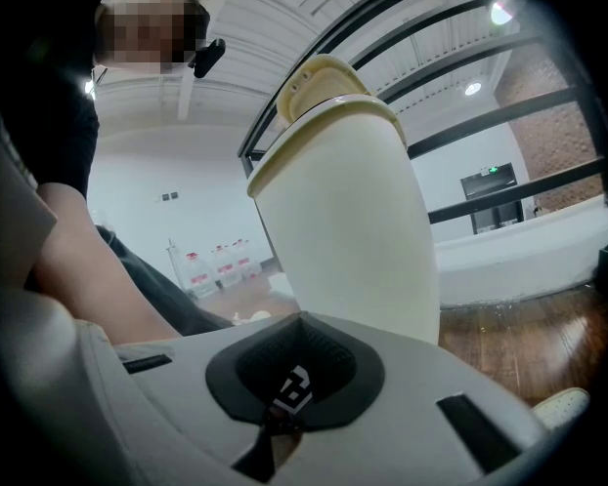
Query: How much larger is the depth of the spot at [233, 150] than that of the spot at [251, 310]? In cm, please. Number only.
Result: 155
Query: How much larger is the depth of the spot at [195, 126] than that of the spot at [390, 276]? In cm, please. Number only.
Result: 183
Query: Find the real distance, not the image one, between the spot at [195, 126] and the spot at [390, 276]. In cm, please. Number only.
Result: 363
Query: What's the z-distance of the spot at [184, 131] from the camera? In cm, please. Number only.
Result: 183
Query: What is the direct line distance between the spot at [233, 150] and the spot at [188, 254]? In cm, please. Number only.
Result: 208
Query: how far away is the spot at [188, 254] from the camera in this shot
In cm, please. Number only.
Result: 176
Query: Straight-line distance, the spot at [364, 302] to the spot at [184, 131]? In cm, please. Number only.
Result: 352
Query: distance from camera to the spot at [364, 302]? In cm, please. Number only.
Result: 13
